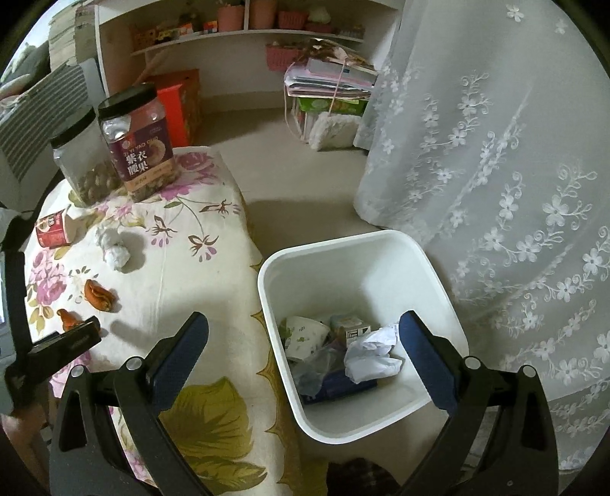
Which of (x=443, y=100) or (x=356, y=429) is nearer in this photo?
(x=356, y=429)

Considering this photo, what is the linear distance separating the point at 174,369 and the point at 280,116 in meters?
1.155

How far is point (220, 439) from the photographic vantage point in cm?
15.6

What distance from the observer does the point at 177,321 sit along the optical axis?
0.708 ft

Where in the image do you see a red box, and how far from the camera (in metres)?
(179,99), 0.600 metres

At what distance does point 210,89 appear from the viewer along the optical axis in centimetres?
87.8

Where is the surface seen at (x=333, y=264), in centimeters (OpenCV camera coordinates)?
(3.9, 2.1, 32.7)

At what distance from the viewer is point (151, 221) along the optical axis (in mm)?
278

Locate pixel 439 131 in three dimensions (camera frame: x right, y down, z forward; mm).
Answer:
(260, -228, 358)

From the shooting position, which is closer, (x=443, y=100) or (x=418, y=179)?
(x=443, y=100)

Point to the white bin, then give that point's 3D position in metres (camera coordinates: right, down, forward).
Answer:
[342, 243], at (0.048, -0.007, 0.297)

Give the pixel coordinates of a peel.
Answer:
(100,296)

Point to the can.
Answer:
(51, 231)

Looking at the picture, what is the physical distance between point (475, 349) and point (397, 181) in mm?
425

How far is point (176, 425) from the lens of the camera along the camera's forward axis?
0.155m

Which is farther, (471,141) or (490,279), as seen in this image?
(471,141)

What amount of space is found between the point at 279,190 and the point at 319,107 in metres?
0.343

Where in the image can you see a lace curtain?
(495, 171)

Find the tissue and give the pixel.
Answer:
(114, 249)

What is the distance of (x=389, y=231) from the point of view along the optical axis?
0.314m

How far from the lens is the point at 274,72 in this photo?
35.20 inches

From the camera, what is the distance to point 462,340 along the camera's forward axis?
0.762 feet

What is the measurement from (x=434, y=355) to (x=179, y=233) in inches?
11.82
